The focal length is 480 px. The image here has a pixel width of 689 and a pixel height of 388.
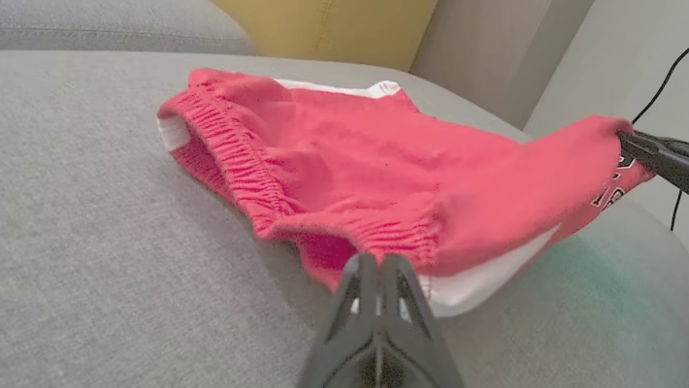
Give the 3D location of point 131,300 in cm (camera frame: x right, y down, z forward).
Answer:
(-7.8, 3.9, 17.6)

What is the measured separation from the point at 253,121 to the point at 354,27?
58.6 cm

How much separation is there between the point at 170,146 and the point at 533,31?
2.392 feet

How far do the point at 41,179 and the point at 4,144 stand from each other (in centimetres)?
3.3

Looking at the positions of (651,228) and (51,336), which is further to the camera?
(651,228)

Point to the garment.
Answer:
(377,176)

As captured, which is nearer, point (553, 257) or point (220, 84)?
point (220, 84)

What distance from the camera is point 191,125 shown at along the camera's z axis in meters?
0.22

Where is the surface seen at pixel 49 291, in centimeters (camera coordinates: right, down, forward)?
(-10.2, 3.4, 16.8)

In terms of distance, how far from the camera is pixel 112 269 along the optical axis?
18.5 cm

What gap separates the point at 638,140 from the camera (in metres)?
0.30

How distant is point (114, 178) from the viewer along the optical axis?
0.23m

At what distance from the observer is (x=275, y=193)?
20.1 centimetres

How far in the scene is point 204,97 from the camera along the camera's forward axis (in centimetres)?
22.6

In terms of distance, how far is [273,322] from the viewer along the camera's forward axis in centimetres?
19.1

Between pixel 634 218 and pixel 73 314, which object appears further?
pixel 634 218

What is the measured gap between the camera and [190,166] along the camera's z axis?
0.25 m

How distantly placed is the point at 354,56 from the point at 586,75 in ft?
1.72
